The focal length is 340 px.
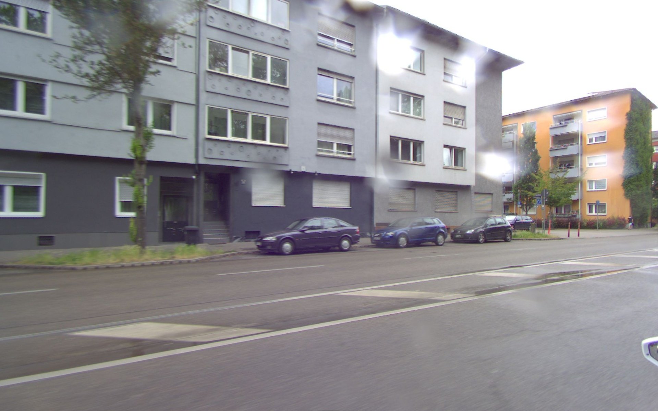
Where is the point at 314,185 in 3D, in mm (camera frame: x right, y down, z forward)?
(-952, -1210, 18708)

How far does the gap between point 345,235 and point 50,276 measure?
9.49 meters

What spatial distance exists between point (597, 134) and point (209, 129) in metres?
46.4

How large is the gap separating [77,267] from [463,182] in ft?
76.5

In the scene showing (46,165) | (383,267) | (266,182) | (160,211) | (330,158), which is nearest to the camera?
(383,267)

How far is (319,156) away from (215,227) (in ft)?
21.2

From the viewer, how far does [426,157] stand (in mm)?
22570

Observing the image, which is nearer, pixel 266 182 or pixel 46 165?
pixel 46 165

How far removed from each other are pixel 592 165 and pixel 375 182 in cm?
3582

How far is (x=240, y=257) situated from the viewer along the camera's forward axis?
36.2ft

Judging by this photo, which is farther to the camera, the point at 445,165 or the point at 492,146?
the point at 492,146

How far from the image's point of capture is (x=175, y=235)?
52.3ft

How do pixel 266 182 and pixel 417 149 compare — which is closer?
pixel 266 182

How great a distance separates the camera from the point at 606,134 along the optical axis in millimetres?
40138

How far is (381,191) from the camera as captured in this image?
21.1 metres

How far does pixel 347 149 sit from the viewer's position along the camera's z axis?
19345 mm

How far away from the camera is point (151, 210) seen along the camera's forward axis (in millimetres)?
14274

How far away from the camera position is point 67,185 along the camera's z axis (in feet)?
42.0

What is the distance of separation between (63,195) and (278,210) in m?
8.78

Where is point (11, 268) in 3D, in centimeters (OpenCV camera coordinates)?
(-860, 156, 908)

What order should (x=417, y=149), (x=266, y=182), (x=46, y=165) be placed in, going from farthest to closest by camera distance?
(x=417, y=149)
(x=266, y=182)
(x=46, y=165)

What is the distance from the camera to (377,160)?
2045 centimetres

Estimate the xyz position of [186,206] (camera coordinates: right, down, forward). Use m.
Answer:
(-6.95, -0.08, 16.19)
